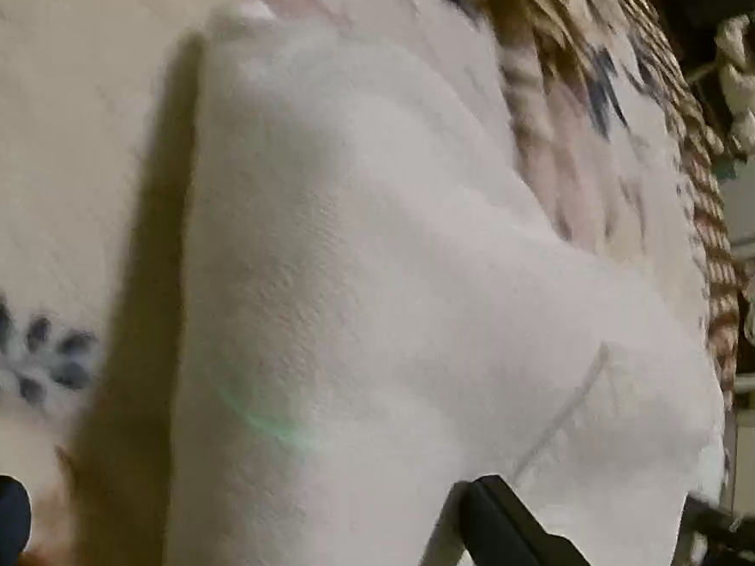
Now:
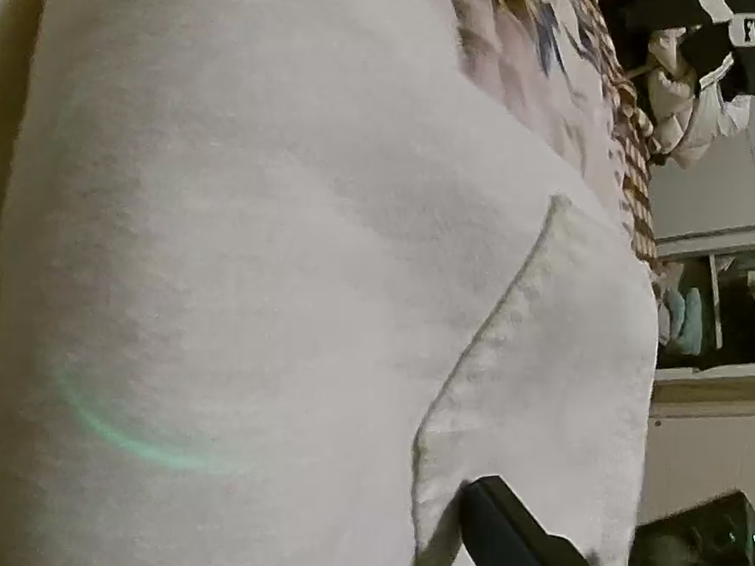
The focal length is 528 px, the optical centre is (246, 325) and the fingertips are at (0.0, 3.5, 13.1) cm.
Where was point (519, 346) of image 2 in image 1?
[560, 466]
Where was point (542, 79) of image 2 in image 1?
[600, 145]
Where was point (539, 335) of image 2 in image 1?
[580, 455]
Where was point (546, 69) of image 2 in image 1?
[604, 131]
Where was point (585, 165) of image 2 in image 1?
[645, 228]
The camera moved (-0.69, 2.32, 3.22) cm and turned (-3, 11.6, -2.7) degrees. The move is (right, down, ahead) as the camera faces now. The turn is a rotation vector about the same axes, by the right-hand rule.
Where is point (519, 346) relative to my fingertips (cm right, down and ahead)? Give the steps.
In image 1: (560, 466)
Lens distortion: too large to triangulate
Depth ≈ 12.0 cm
Right of the camera ≈ 6.9 cm
Down from the camera ≈ 0.5 cm
Offset = (right, down, depth) - fingertips = (6.9, 0.5, 12.0) - (0.0, 3.5, 13.1) = (6.9, -3.0, -1.1) cm
Between the fingers? no
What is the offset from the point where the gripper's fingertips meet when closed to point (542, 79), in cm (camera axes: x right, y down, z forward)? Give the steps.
In image 1: (600, 145)
Lens distortion: too large to triangulate
Depth ≈ 20.6 cm
Right of the camera ≈ 14.4 cm
Down from the camera ≈ -12.0 cm
Offset = (right, down, depth) - fingertips = (14.4, -12.0, 20.6) - (0.0, 3.5, 13.1) = (14.4, -15.5, 7.5) cm
Between the fingers? no
